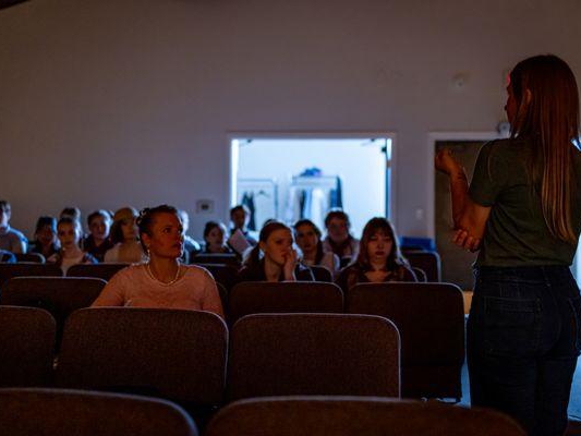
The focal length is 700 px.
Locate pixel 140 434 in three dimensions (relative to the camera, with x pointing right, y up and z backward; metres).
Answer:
(-0.25, -0.35, -1.14)

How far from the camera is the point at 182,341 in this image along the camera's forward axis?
83.6 inches

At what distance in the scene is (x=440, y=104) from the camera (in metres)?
7.82

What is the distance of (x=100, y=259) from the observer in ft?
19.7

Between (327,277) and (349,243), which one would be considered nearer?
(327,277)

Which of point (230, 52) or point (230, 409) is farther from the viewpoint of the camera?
point (230, 52)

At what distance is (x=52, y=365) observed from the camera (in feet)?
7.33

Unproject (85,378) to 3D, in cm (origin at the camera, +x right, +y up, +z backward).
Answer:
(-62, -48, -209)

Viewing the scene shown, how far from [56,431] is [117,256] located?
423cm

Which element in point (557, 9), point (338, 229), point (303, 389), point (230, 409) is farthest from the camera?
point (557, 9)

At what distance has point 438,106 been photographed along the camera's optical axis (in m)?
7.82

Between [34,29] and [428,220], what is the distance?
505 cm

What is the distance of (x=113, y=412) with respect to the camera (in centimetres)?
115

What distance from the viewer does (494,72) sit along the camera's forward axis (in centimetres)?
777

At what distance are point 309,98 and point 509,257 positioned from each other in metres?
6.31

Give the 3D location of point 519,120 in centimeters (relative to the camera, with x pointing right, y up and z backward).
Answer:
(59, 25, -180)

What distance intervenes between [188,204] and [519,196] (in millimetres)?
6447

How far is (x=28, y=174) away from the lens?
801 cm

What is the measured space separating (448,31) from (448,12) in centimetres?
21

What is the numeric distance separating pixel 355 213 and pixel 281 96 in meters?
5.25

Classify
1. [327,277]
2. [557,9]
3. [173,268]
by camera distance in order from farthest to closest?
[557,9]
[327,277]
[173,268]

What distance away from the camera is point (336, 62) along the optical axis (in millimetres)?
7832

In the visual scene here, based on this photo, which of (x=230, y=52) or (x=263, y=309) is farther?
(x=230, y=52)
